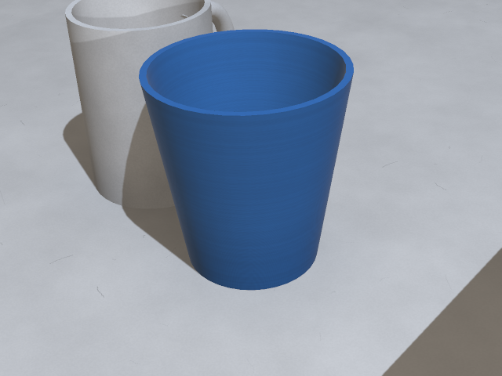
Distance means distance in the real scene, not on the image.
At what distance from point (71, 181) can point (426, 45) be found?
29.2 centimetres

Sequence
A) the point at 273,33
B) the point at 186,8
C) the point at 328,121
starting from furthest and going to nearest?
the point at 186,8 → the point at 273,33 → the point at 328,121

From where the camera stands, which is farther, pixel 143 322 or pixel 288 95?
pixel 288 95

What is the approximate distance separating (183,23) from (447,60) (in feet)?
0.844

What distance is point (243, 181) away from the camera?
0.278 meters

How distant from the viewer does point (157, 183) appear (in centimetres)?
36.6

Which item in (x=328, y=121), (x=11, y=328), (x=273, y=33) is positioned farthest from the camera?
(x=273, y=33)

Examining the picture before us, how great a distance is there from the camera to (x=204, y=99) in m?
0.335

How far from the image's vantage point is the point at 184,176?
0.288 meters

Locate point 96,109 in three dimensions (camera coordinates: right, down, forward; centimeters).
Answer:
(-7.4, -3.8, 35.2)

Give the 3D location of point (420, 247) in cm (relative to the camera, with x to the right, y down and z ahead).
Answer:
(7.9, 2.8, 34.0)

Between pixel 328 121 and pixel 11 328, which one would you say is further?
pixel 11 328

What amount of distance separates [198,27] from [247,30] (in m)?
0.025

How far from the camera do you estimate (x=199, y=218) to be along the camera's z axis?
29.9 centimetres

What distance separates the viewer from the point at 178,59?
0.319 m

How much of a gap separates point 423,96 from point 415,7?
17.6 centimetres

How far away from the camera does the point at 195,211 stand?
0.978 feet

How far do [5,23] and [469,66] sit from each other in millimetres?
380

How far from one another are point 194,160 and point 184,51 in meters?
0.066

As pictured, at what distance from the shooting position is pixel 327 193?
311mm

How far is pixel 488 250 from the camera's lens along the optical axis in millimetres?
337

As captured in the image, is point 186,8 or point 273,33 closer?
point 273,33

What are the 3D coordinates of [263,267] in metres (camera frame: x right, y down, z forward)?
(0.005, 0.034, 0.309)
